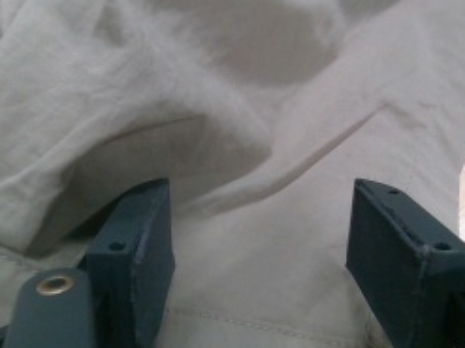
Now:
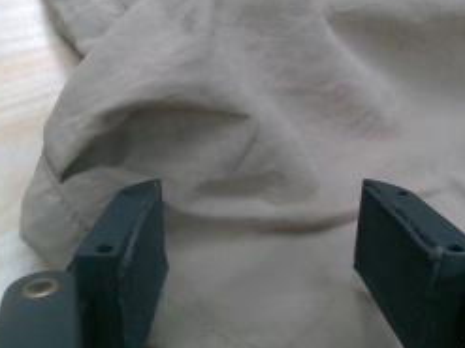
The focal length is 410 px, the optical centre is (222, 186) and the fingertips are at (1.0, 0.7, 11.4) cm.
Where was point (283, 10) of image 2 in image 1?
[143, 36]
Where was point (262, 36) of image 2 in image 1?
[104, 48]
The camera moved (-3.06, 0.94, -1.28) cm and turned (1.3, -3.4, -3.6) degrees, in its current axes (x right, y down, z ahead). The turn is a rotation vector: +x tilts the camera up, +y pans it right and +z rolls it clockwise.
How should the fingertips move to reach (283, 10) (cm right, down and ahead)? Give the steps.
Same point in image 1: (143, 36)
Lens distortion: small
With the camera's turn undone = (143, 36) rotated by (-1.3, 3.4, 3.6) degrees = (178, 44)
Shift in x = 178 - 283 = -105 px
Pixels from centre = 178 - 222 = -44 px
Depth = (focal length · move right - pixels from centre · move ahead) / shift = (410 · (-3.06) - (-44) · (-1.28)) / (-105) = (-1254.6 - 56.32) / (-105) = -1310.92 / (-105) = 12.5 cm
Right of the camera = (x - centre x) · depth / focal length = (283 - 222) · 12.5 / 410 = 1.9 cm
Down from the camera = (y - centre y) · depth / focal length = (10 - 186) · 12.5 / 410 = -5.4 cm
Offset = (right, down, depth) - fingertips = (1.9, -5.4, 12.5) - (1.0, 0.7, 11.4) = (0.9, -6.1, 1.1) cm
Would closing now pinch that exact spot? no
